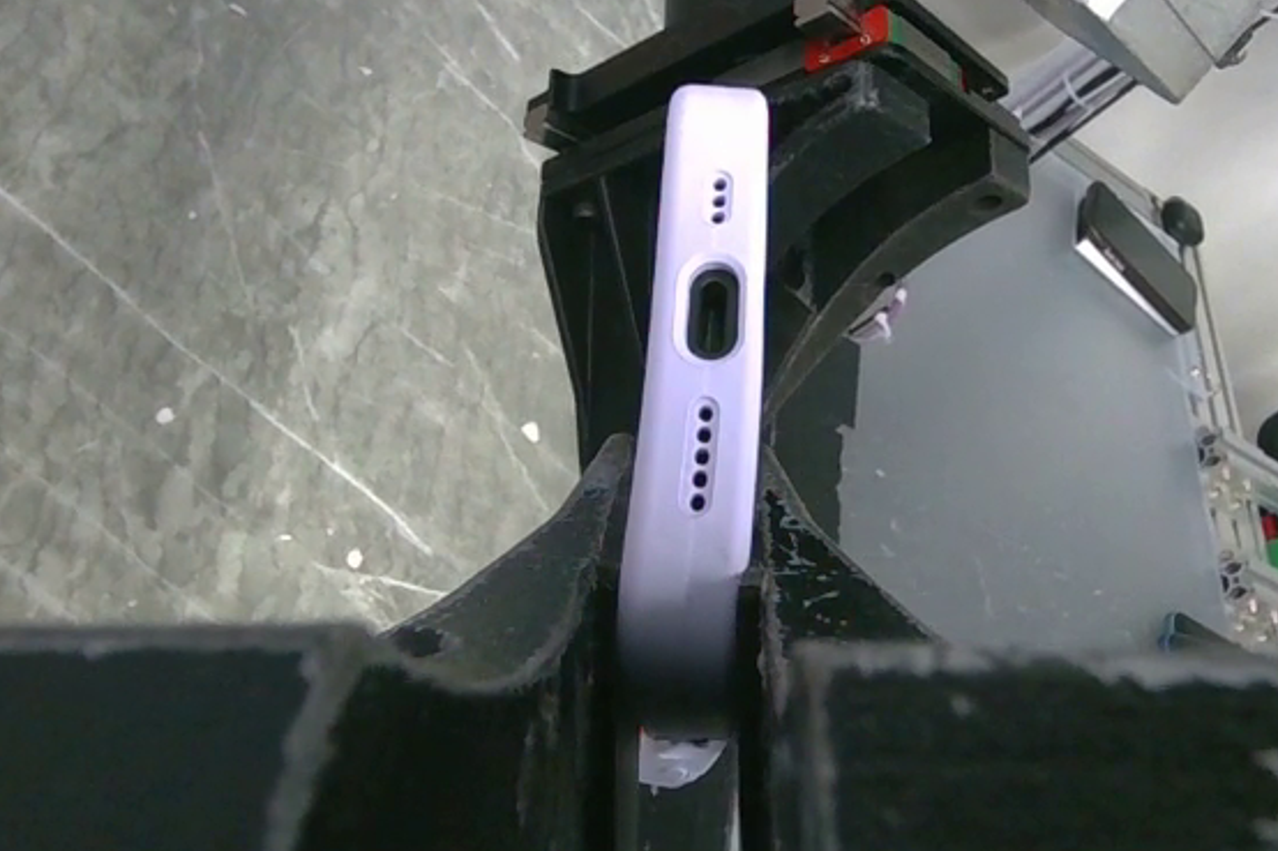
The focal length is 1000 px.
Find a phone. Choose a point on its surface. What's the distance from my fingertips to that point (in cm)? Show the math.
Where the fingertips would meet: at (701, 455), depth ≈ 14.9 cm
Phone: at (693, 487), depth ≈ 9.5 cm
Ahead = object depth - fingertip depth = 9.5 - 14.9 = -5.4 cm
Right of the fingertips ≈ 0.1 cm
Down from the fingertips ≈ -0.3 cm
Distance = √(ahead² + right² + down²) = √((-5.4)² + 0.1² + (-0.3)²) = 5.4 cm
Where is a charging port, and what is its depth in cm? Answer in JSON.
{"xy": [713, 287], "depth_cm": 10.7}
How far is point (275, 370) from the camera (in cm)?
43.5
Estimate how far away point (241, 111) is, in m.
0.482
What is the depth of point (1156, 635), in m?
0.711
